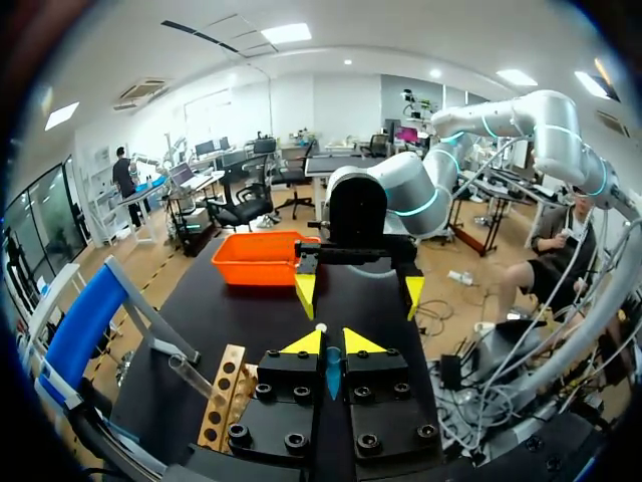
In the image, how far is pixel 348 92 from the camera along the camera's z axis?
394.5cm

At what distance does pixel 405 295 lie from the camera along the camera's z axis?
19.4 centimetres

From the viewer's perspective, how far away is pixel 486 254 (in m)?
1.959

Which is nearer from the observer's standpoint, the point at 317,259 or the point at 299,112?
the point at 317,259

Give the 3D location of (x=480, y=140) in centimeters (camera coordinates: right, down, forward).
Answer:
(378.0, -282.7, 386.5)

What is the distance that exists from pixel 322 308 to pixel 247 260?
12.00 inches

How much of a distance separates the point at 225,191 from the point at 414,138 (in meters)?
4.607

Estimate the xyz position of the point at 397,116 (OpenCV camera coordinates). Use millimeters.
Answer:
(1609, -3285, 4275)

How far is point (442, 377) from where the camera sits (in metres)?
0.857

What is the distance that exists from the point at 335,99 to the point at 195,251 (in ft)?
14.295

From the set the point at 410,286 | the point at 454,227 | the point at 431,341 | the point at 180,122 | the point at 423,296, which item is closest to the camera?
the point at 410,286

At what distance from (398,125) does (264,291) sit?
5.247m

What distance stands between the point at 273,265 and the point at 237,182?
4420mm

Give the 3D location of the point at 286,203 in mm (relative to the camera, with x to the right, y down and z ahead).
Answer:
(-629, -670, 2866)

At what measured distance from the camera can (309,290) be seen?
18.9cm

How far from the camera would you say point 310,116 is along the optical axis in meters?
4.275

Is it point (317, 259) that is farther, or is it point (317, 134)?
point (317, 134)

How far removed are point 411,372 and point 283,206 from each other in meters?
2.769

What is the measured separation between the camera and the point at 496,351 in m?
0.719

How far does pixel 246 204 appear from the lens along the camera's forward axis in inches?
68.57

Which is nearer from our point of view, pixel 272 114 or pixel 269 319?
pixel 269 319

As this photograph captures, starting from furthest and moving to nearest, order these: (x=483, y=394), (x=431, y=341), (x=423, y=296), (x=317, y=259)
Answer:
(x=423, y=296) → (x=431, y=341) → (x=483, y=394) → (x=317, y=259)

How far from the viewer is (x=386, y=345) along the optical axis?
1.317 ft
